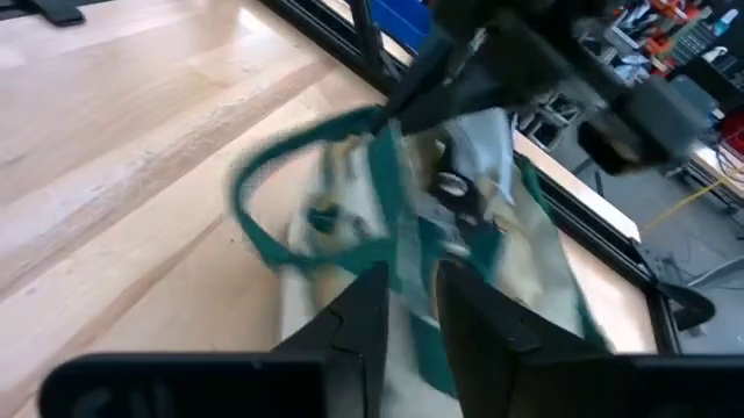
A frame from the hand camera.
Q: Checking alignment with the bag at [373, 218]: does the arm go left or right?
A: Left
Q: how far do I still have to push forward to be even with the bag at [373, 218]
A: 5.3 centimetres
